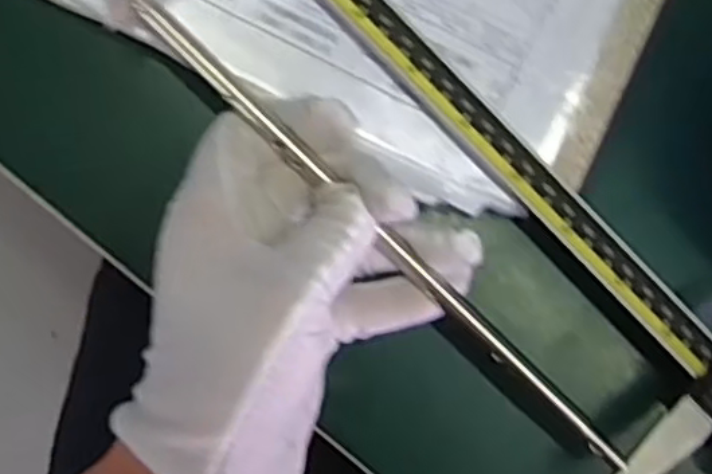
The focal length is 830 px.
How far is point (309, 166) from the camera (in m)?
0.274
